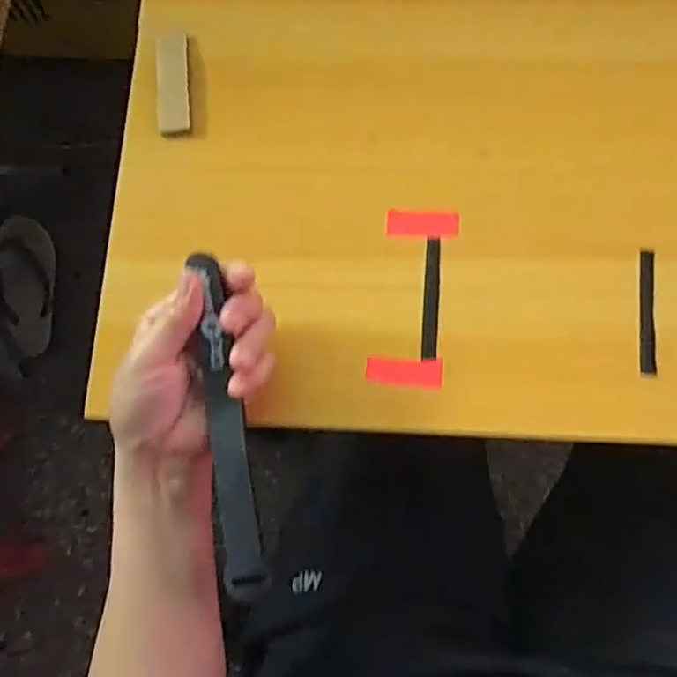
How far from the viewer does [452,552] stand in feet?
1.730

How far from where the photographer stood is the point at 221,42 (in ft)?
1.563

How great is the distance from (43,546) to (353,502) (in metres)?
0.660

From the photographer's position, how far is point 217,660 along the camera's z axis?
0.395 m

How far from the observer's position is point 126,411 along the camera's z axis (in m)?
0.357

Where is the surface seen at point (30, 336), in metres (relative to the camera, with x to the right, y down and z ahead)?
(-0.489, -0.003, 0.995)

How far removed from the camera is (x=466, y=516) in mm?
541

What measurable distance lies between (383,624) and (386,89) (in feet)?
1.358

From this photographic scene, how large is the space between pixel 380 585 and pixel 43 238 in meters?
0.840

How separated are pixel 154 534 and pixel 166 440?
5.8 cm

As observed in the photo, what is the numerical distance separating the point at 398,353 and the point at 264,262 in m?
0.134

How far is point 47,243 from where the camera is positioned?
104.1 cm

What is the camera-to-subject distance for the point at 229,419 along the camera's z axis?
0.362 m

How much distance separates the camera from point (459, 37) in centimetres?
49.3

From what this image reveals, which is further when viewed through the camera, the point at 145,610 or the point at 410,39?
the point at 410,39

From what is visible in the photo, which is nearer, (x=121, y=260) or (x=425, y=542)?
(x=121, y=260)

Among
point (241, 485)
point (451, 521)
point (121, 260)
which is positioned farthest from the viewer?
point (451, 521)

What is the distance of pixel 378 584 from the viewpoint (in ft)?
1.586

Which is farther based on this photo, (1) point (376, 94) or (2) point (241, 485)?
(1) point (376, 94)

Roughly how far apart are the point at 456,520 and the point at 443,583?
5.1cm

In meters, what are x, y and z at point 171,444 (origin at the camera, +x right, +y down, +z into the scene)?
(-0.097, 0.062, 0.365)

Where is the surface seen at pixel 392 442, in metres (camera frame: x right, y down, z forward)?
(0.044, 0.085, 0.511)

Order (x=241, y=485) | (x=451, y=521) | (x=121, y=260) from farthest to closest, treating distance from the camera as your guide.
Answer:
1. (x=451, y=521)
2. (x=121, y=260)
3. (x=241, y=485)
